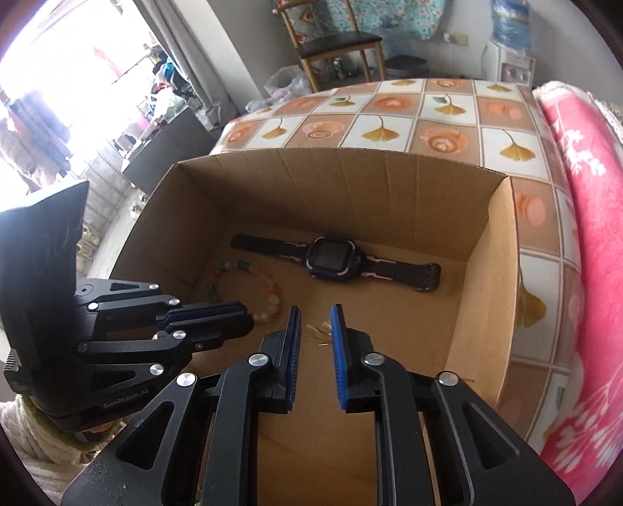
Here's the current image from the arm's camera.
Where along the depth axis is point (320, 417), counting from the camera? Roughly is fine.

170 mm

How much distance separates the camera from the dark watch @ (334, 258)? Roughly is fine.

215 mm

what is distance of point (234, 415) to the camera
Roughly is fine.

52 mm

